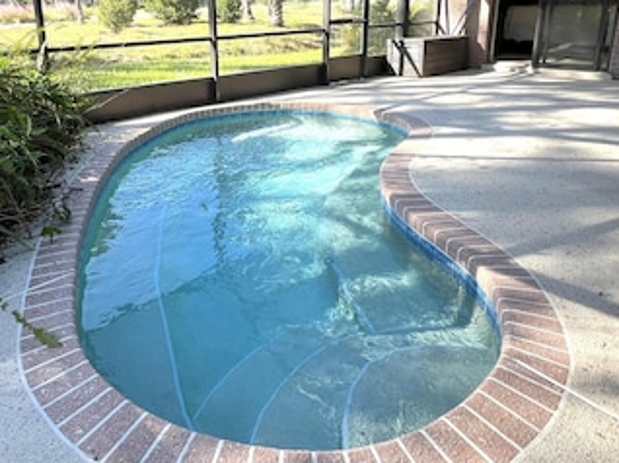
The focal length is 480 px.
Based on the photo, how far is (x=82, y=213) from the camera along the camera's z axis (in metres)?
3.25

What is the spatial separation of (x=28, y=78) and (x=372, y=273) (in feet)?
11.4

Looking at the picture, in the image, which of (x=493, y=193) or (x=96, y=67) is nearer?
(x=493, y=193)

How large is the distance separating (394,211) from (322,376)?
1564 millimetres

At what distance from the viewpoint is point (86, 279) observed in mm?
3073

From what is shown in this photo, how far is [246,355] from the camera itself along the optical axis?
2.62m

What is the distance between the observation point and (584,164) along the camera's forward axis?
4419mm

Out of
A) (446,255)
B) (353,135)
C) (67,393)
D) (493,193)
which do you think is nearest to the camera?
(67,393)

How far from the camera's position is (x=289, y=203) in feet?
13.9

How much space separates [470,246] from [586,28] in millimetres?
7309

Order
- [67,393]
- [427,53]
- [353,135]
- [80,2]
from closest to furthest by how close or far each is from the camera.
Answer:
[67,393] → [353,135] → [427,53] → [80,2]

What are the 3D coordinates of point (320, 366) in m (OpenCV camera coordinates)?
(0.02, 0.63, 2.52)

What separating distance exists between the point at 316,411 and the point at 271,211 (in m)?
2.08

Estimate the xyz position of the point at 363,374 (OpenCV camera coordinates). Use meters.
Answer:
(0.22, 0.64, 2.46)

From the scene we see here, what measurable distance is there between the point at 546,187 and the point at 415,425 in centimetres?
246

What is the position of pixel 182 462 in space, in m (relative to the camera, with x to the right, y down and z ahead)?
(-0.43, 0.72, 1.65)

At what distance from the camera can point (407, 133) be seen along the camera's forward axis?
560 centimetres

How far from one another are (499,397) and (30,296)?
213 centimetres

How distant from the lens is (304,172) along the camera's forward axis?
488 cm

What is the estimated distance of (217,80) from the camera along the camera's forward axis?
21.5 ft

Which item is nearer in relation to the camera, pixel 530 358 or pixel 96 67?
pixel 530 358

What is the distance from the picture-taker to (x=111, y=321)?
2.75m

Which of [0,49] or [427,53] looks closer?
[0,49]
